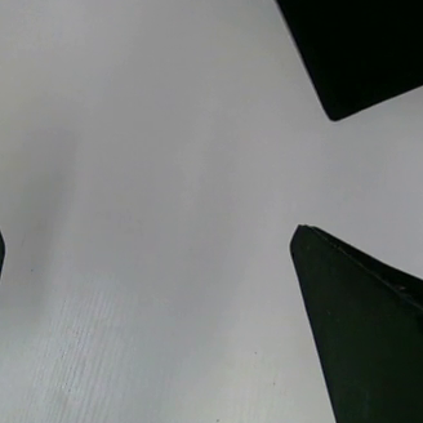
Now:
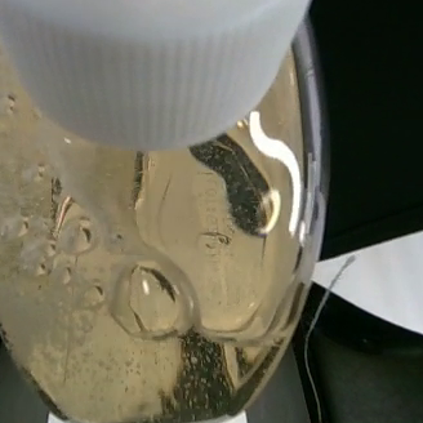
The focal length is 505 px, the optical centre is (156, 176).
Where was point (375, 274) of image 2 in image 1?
out of view
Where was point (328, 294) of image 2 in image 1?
on the gripper
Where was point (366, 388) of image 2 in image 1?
on the gripper
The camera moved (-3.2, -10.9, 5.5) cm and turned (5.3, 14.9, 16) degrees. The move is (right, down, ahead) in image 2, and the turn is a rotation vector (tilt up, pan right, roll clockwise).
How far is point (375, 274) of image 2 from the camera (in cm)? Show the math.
Same point in image 1: out of view, so can't triangulate
Depth ≈ 49.1 cm
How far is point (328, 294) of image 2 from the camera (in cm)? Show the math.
Same point in image 1: it moves with the camera, so can't triangulate
Depth ≈ 9.4 cm
